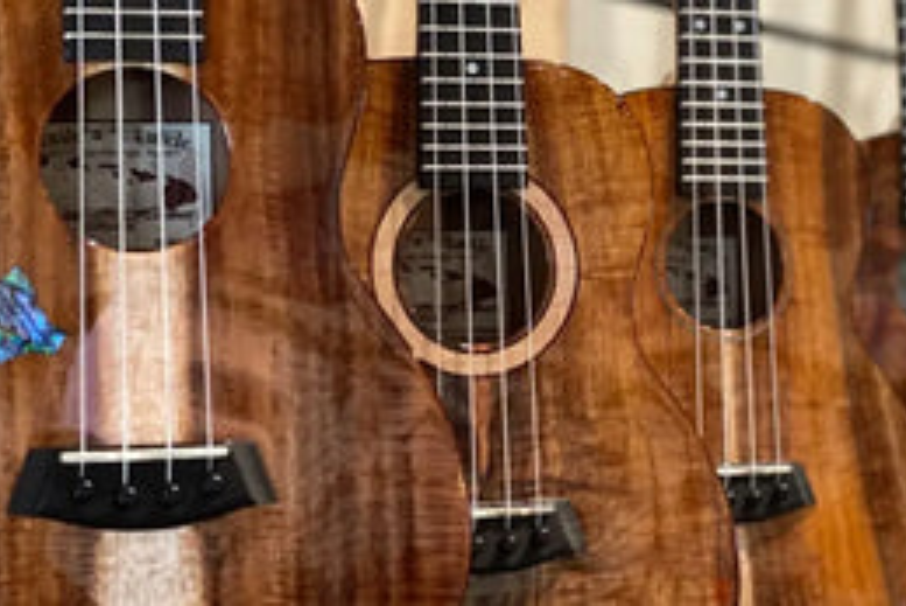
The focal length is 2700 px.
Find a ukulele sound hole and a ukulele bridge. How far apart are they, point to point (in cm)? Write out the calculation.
Ukulele sound hole: at (134, 159), depth ≈ 94.7 cm
Ukulele bridge: at (141, 485), depth ≈ 90.2 cm
Gap across the image ≈ 11.2 cm
Depth gap = 94.7 − 90.2 = 4.5 cm
Total distance = √(gap across the image² + depth gap²) = √(11.2² + 4.5²) = 12.1 cm
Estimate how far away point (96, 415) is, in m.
0.904
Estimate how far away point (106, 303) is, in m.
0.909
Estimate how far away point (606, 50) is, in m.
1.231
